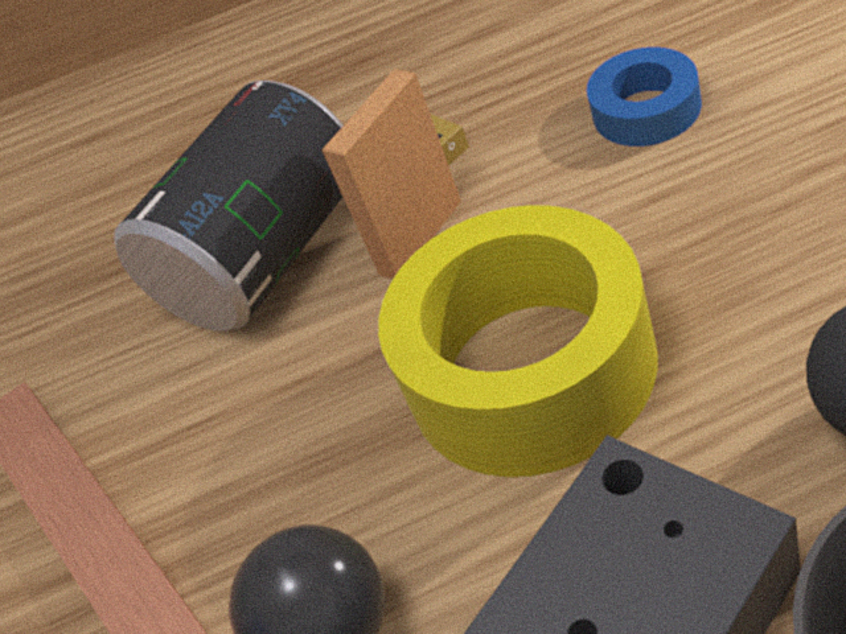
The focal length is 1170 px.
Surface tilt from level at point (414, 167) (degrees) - 90 degrees
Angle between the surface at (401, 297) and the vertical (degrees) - 90 degrees
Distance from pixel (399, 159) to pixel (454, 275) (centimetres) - 7 cm
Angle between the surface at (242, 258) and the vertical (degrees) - 18 degrees
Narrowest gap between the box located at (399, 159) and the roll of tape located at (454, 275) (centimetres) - 4 cm
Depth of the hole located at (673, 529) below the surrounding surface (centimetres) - 1 cm
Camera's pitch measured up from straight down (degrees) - 45 degrees
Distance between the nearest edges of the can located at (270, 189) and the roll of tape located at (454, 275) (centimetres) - 8 cm
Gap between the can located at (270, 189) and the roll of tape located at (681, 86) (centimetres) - 12 cm
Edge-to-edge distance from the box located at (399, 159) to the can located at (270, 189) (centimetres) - 3 cm
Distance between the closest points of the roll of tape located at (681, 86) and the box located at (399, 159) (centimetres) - 8 cm
